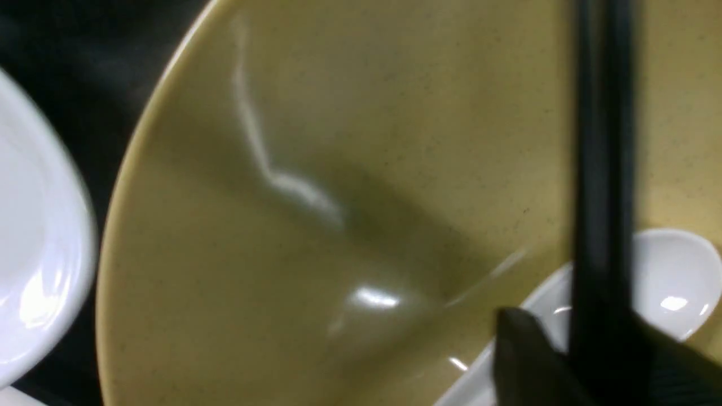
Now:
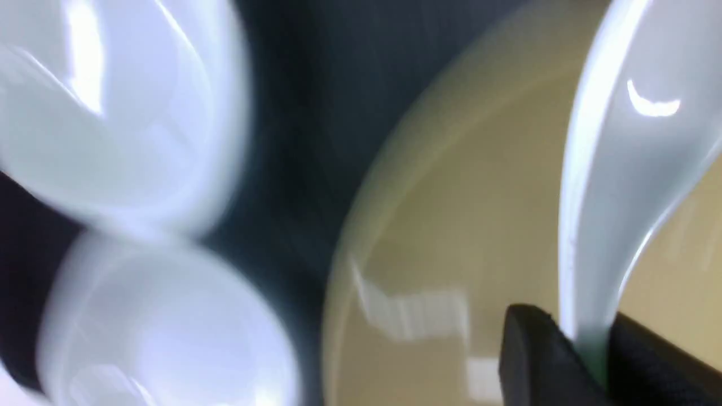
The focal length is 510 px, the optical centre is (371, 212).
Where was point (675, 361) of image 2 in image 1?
on the gripper
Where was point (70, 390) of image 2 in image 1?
out of view
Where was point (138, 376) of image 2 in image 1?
out of view
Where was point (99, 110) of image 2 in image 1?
out of view
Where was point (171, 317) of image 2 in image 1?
out of view
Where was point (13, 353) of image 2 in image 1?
out of view
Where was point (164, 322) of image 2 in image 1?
out of view
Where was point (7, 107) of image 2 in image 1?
out of view
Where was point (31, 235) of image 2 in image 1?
out of view
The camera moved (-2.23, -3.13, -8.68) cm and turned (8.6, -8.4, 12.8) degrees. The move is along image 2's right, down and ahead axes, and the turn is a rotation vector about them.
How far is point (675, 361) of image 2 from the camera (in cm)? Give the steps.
Same point in image 1: it moves with the camera, so can't triangulate
Estimated depth ≈ 8.1 cm
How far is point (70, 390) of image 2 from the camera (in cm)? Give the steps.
Same point in image 1: out of view, so can't triangulate
Estimated depth ≈ 30.5 cm
